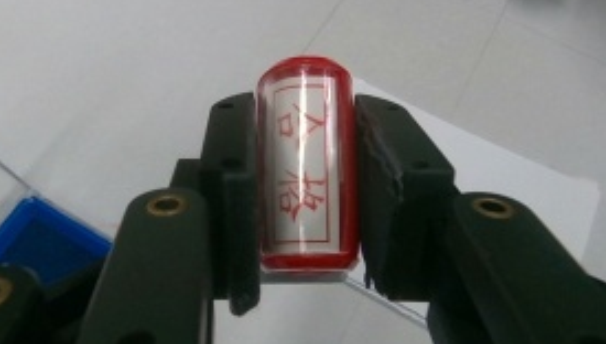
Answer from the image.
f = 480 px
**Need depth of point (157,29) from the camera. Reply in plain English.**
I'd say 11.0in.

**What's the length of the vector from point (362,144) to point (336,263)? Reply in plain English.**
~1.0in

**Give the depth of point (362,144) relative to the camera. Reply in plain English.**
That's 4.1in.

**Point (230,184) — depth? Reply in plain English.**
Estimated at 3.2in.

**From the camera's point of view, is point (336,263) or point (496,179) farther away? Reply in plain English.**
Point (496,179) is further away.

